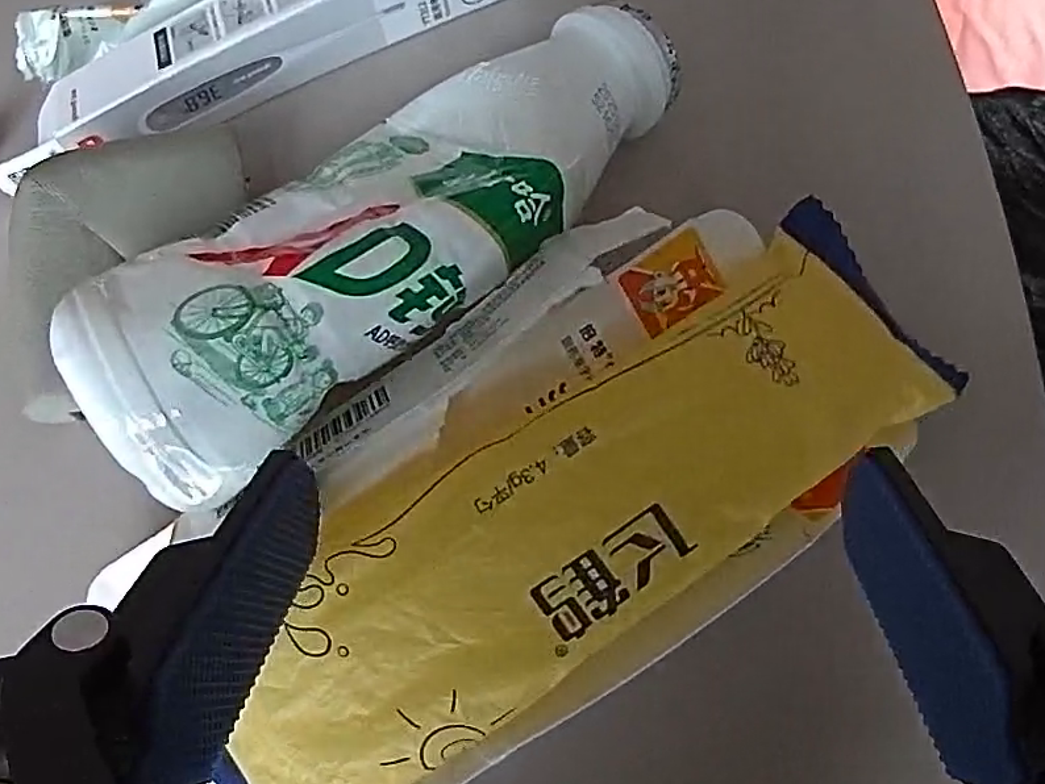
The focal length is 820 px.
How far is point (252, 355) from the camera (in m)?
0.113
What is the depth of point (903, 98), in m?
0.200
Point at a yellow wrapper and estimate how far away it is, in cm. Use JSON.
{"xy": [474, 576], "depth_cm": 11.0}
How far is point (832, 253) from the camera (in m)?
0.143
